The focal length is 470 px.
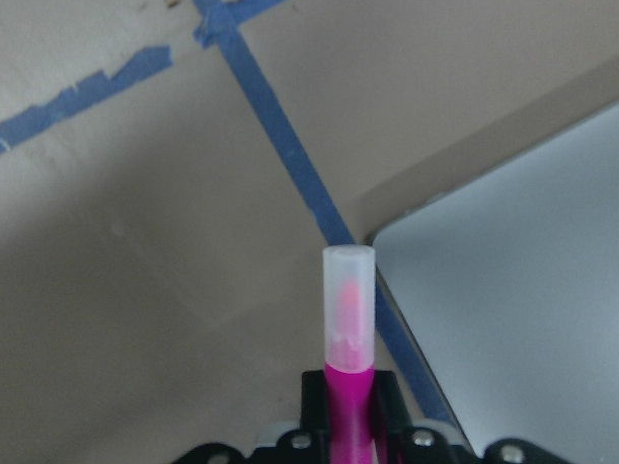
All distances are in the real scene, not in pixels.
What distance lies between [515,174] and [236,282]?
0.123 m

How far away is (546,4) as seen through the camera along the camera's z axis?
7.52 inches

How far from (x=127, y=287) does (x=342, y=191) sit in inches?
3.78

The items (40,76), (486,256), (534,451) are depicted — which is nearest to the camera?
(534,451)

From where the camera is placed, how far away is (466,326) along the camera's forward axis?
20.2 centimetres

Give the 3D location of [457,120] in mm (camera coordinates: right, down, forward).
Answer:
(61, -46, 194)

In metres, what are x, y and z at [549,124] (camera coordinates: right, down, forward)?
(0.101, -0.045, 0.196)

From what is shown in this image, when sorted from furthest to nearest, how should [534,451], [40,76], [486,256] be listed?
1. [486,256]
2. [40,76]
3. [534,451]

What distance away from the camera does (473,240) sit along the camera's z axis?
19.6cm

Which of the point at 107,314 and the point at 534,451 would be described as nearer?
the point at 534,451

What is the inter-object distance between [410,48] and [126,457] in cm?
20.9

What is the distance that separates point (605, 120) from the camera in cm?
19.4

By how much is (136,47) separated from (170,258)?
0.083 metres

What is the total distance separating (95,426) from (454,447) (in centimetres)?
15.7

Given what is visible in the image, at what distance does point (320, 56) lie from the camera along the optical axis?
18.5 cm

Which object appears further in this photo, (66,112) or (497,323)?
(497,323)

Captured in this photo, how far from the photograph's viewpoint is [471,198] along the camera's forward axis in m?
0.193

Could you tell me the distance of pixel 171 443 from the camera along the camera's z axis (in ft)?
0.665

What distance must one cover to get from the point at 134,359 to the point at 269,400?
0.060 meters

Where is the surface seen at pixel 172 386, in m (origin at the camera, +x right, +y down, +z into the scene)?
(-0.058, 0.065, 0.199)

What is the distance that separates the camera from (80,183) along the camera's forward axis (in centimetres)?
18.3

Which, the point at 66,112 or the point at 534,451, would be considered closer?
the point at 534,451

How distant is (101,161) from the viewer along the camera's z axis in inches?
7.20
